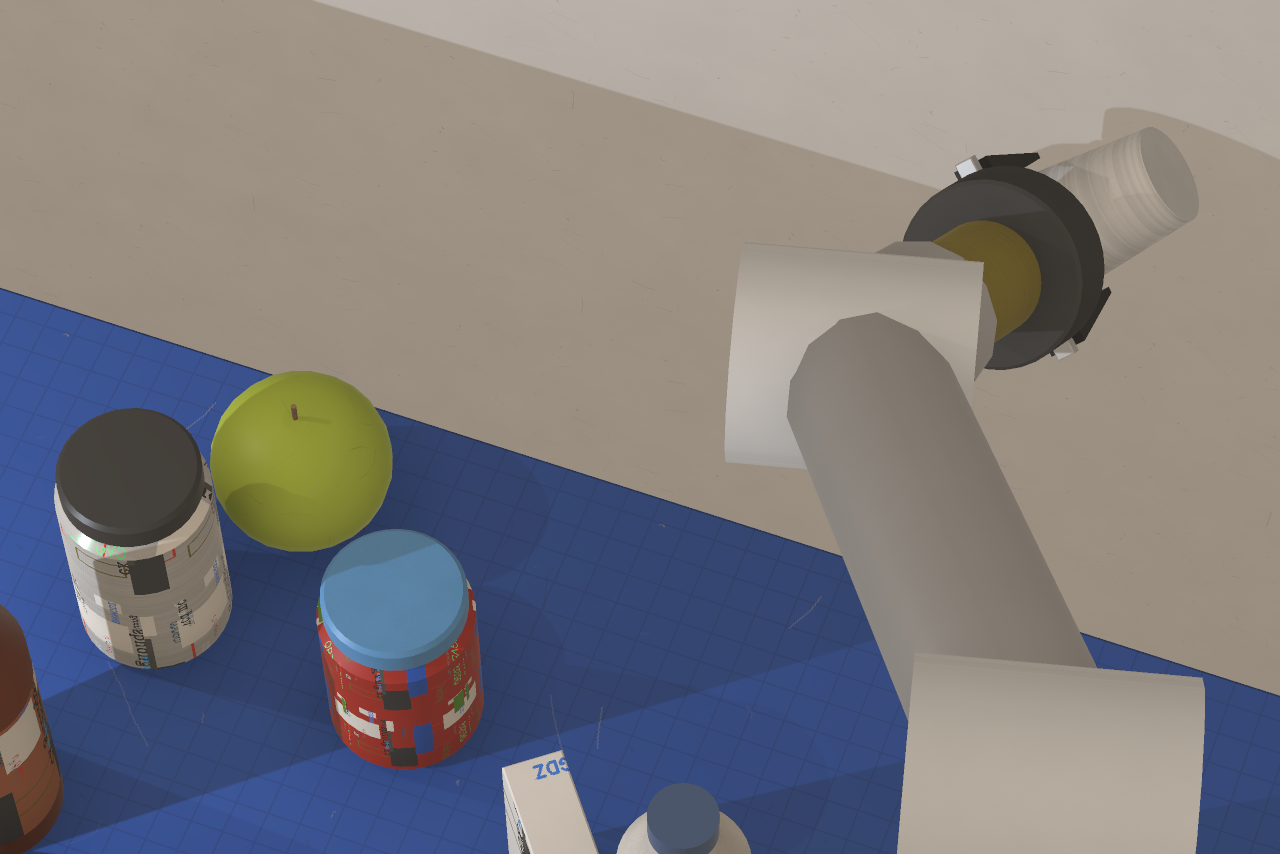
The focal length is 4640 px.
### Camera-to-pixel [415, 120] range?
260 centimeters

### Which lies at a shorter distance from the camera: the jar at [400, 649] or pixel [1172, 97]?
The jar at [400, 649]

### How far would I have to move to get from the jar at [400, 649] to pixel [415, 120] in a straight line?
67 centimeters

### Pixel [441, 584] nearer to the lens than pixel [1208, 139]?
Yes

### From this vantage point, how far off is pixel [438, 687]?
202 centimeters

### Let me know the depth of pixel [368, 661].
200 centimeters

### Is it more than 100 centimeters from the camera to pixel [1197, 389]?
Yes

